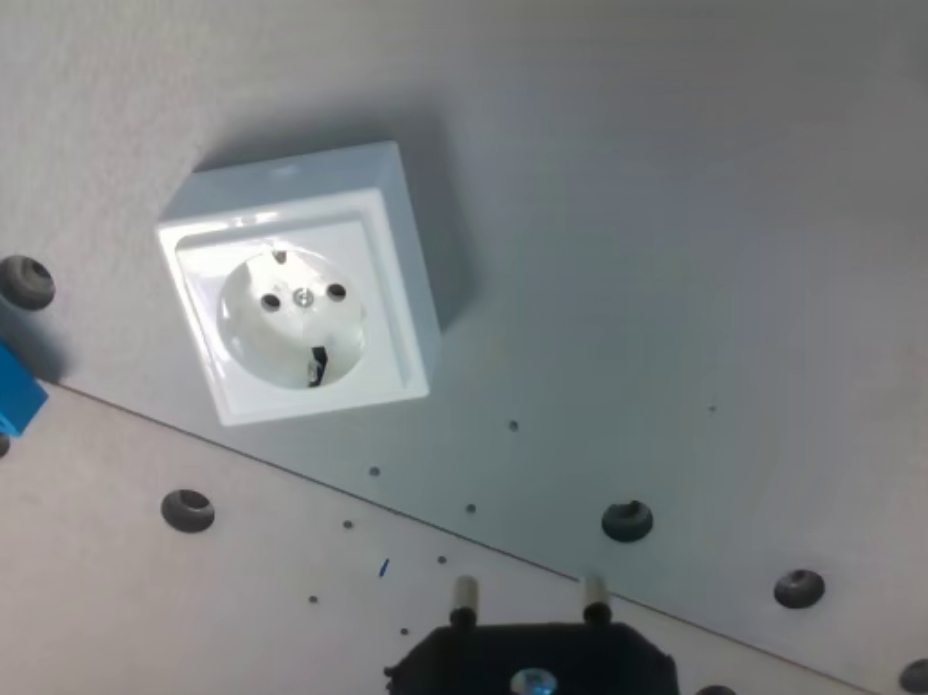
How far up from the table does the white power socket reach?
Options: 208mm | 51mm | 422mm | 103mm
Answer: 51mm
